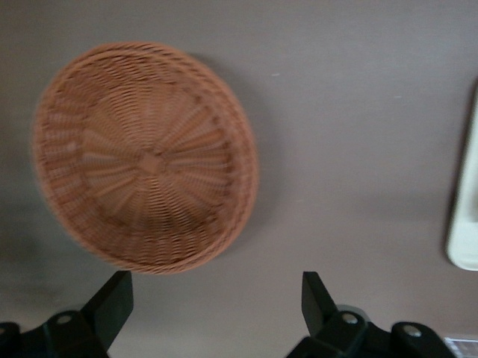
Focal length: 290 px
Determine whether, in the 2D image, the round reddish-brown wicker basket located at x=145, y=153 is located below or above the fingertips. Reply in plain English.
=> In the 2D image, the round reddish-brown wicker basket located at x=145, y=153 is above the fingertips.
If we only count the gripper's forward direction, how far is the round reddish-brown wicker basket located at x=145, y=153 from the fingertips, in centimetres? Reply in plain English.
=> In the pointing direction, the distance still to close between the jaws and the round reddish-brown wicker basket located at x=145, y=153 is 24.1 centimetres.
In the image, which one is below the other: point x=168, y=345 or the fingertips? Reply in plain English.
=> Point x=168, y=345 appears below the fingertips in the image.
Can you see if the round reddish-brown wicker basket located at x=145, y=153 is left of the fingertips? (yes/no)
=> yes
